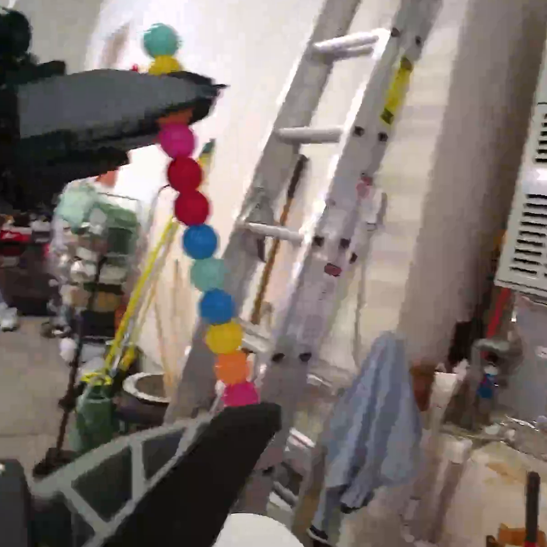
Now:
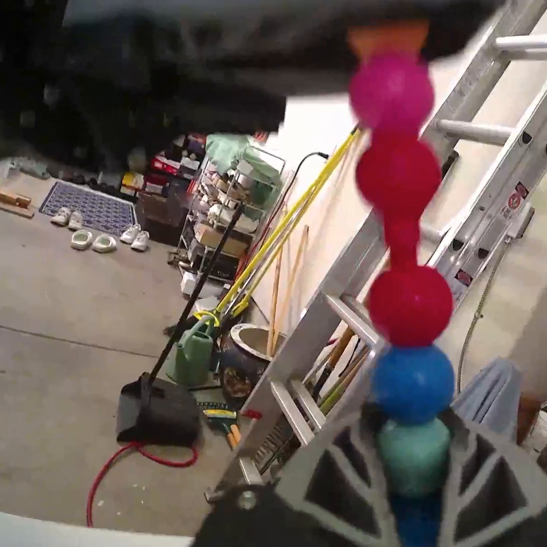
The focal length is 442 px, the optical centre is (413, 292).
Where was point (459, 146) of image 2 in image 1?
[304, 150]
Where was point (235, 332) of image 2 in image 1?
[130, 385]
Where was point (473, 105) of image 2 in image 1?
[307, 109]
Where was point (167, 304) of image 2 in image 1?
[52, 376]
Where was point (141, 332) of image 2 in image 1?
[35, 411]
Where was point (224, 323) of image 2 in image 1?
[116, 379]
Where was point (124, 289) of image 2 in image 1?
[6, 372]
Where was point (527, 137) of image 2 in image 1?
[359, 130]
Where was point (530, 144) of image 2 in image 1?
[364, 135]
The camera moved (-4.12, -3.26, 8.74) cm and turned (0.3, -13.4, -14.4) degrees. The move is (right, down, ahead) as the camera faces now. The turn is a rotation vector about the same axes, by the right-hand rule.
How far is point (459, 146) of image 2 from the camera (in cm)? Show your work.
Same point in image 1: (304, 150)
Lens distortion: small
With the camera's turn undone = (304, 150) rotated by (-0.3, 13.4, 14.4) degrees = (446, 146)
Shift in x = 446 - 459 = -13 px
Pixels from centre = 446 - 413 = 33 px
Depth = (focal length × move right - pixels from centre × move ahead) / shift = (442 × (-4.12) - 33 × 8.74) / (-13) = (-1821.04 - 288.42) / (-13) = -2109.46 / (-13) = 162.3 cm
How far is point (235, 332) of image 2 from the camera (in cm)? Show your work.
Same point in image 1: (130, 385)
Lens distortion: too large to triangulate
Depth ≈ 191.8 cm
